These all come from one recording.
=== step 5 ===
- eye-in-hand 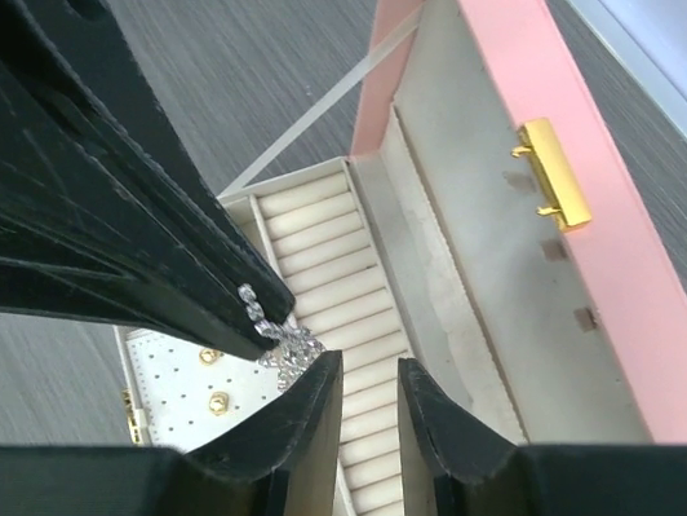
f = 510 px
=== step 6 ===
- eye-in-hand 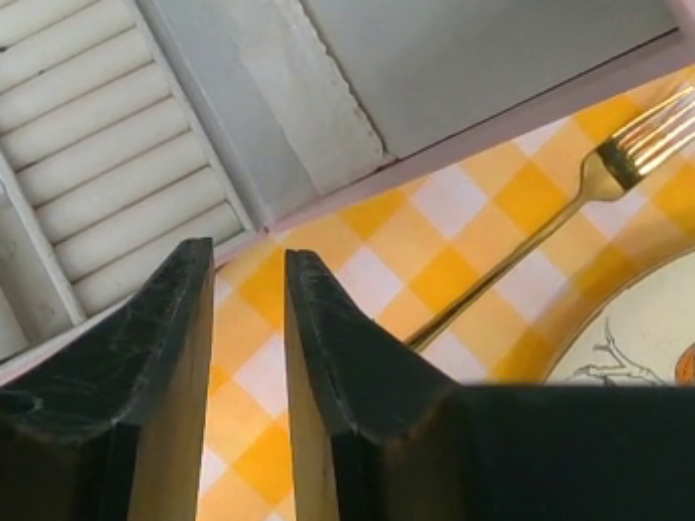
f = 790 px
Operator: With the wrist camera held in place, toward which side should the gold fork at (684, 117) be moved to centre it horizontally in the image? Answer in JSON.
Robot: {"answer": "left"}
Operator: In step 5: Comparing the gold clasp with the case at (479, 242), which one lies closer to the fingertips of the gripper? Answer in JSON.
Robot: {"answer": "gold clasp"}
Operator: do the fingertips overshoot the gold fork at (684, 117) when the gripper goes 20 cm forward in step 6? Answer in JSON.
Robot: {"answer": true}
